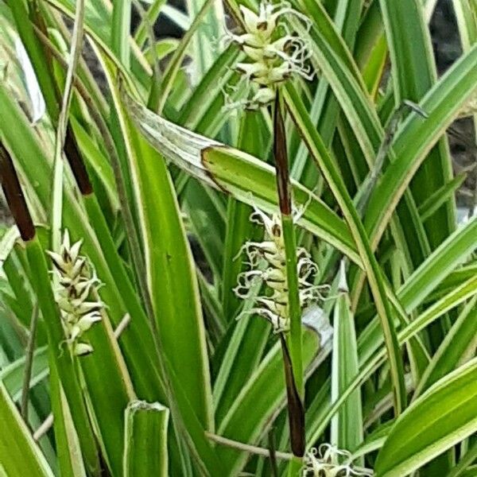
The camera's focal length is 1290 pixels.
1. What distance is there between the spot at (x=369, y=205) and the spot at (x=124, y=336) in meters? Just the number.
0.067
2. depth from camera for the slender stalk at pixel (x=292, y=294)
Report lengths in meters. Just the number.
0.200
3. Is the spot at (x=56, y=395) nearer to the camera than the dark brown stem at pixel (x=292, y=403), or the other way round?
dark brown stem at pixel (x=292, y=403)
4. Estimate the distance that separates the slender stalk at pixel (x=292, y=294) and the dark brown stem at pixel (x=292, y=403). Report lengths in meters. Just the number.
0.022
5. How far into the scene is the spot at (x=124, y=336), counting from the camera in meters? Just the number.
0.295
6. How far into the scene is the spot at (x=369, y=205), counting from the camera in meters? Just the number.
0.312
7. From this vantage point, how far off is the spot at (x=38, y=184) in meters? Just the number.
0.313
